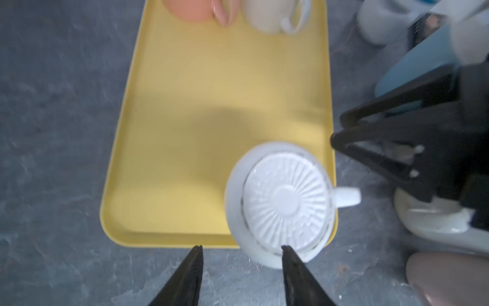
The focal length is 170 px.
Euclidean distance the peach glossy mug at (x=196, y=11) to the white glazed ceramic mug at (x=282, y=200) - 10 inches
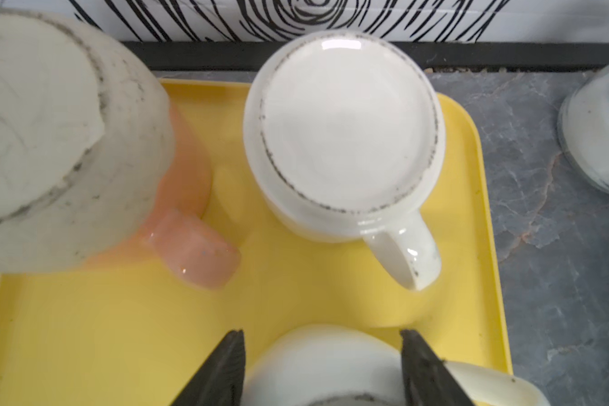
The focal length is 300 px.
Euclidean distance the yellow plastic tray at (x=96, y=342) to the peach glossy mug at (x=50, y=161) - 5 inches
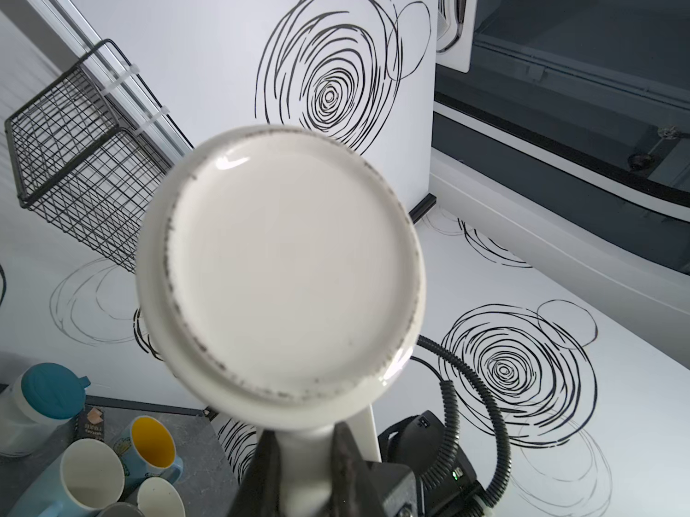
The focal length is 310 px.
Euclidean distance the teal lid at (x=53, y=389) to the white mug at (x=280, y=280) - 20 inches
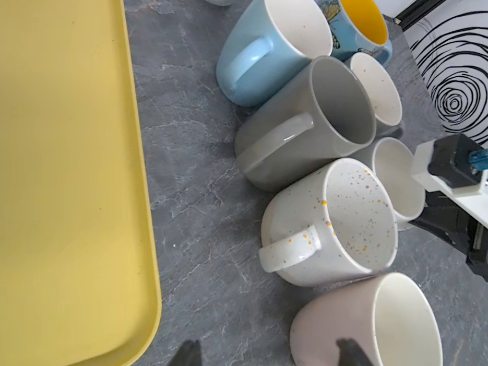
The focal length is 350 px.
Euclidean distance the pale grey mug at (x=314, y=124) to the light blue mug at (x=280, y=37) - 3 inches
